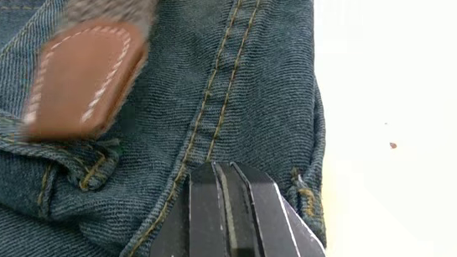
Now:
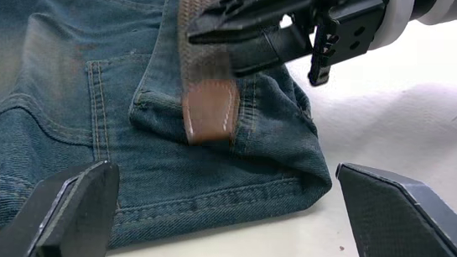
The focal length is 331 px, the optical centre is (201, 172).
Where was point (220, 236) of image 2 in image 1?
hidden
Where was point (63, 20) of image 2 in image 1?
out of view
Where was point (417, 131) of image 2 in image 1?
out of view
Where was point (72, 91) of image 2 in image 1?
out of view
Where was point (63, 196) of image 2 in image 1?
on the gripper
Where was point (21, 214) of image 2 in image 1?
on the gripper
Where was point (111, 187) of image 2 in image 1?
on the gripper
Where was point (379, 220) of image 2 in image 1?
on the gripper
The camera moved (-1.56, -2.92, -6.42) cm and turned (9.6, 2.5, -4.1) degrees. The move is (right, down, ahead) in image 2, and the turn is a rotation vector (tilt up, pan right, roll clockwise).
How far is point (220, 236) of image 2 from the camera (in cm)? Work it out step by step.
In image 1: hidden, so can't triangulate
Depth by eye ≈ 19.3 cm
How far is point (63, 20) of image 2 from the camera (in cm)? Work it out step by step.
In image 1: out of view, so can't triangulate
Depth by eye ≈ 29.4 cm
